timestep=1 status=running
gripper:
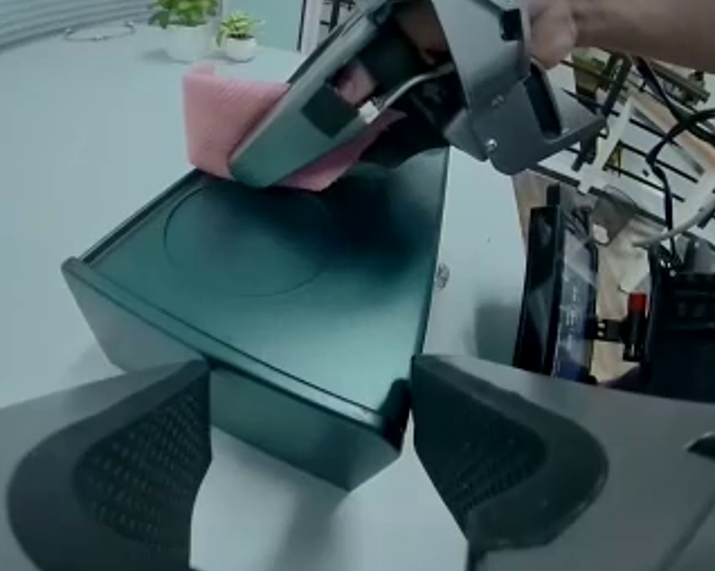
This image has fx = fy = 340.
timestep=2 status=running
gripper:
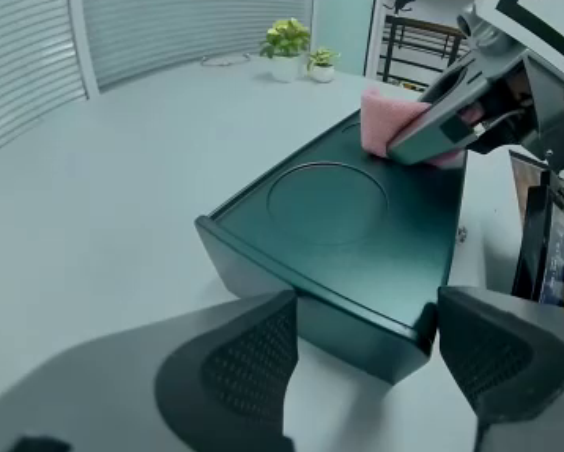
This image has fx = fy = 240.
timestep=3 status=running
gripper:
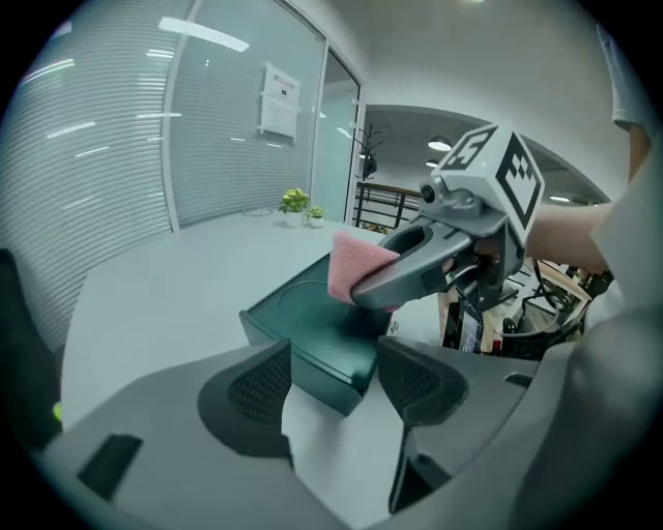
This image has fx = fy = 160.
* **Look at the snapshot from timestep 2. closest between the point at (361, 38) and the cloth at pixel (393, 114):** the cloth at pixel (393, 114)
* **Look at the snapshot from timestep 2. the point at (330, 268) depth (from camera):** 0.117 meters
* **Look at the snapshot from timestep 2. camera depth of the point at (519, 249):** 0.159 meters
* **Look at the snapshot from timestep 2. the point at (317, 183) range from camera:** 0.165 meters
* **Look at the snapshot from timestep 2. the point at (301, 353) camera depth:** 0.145 meters
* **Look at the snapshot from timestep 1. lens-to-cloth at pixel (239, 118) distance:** 0.137 meters
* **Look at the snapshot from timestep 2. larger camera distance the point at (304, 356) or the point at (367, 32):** the point at (367, 32)
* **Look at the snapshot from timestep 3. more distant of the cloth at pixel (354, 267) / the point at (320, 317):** the point at (320, 317)
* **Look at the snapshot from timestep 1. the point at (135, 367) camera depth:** 0.134 meters
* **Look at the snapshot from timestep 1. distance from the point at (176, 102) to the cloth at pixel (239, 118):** 0.298 meters
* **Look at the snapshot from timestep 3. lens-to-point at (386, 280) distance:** 0.110 meters
